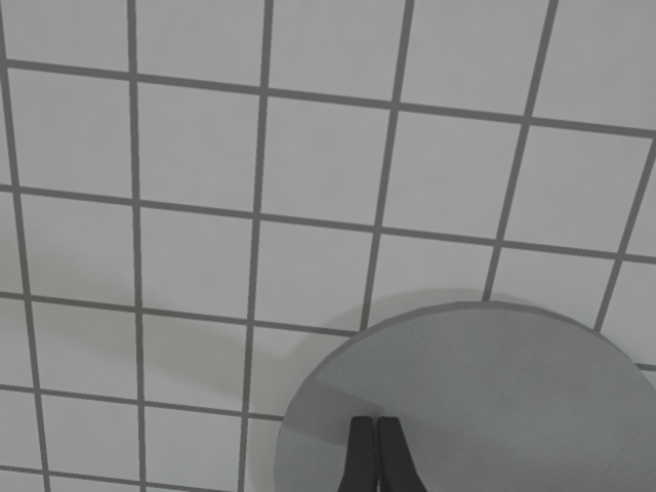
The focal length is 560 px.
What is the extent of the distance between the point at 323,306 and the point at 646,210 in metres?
0.074

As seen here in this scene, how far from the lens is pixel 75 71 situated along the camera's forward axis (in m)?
0.115

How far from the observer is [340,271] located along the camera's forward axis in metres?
0.128

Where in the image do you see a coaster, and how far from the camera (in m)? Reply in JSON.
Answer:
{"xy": [479, 404], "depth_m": 0.135}

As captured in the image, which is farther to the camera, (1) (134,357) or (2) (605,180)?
(1) (134,357)

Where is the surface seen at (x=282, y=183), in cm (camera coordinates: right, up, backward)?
(-1.0, 1.3, -12.2)

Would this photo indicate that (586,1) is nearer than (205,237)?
Yes

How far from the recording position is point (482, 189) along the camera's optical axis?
12.0 cm

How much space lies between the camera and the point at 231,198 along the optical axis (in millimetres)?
123

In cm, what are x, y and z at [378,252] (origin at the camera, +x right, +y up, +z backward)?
(1.1, -0.2, -12.6)

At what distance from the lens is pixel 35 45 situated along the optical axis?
0.114 m

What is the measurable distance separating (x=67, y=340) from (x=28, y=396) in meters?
0.021

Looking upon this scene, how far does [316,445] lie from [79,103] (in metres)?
0.097

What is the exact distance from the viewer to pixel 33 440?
0.150 m

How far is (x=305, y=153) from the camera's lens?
0.119 m

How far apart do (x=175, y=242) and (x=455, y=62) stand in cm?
7.2

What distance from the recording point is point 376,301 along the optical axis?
0.131m
